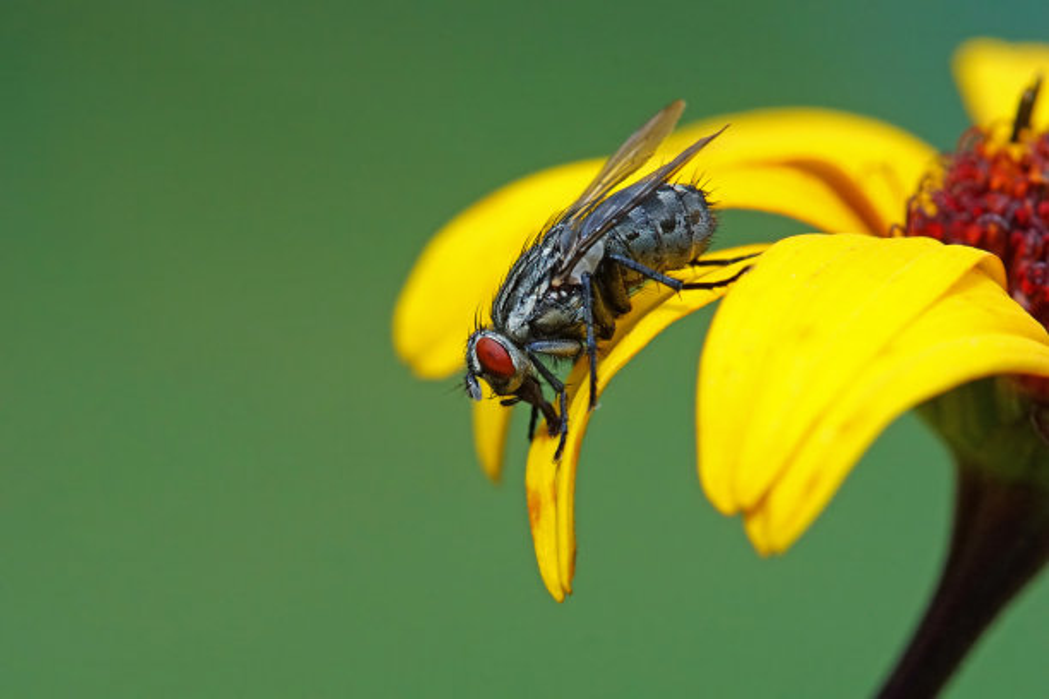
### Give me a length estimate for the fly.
0.012 meters

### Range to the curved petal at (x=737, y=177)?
0.084 meters

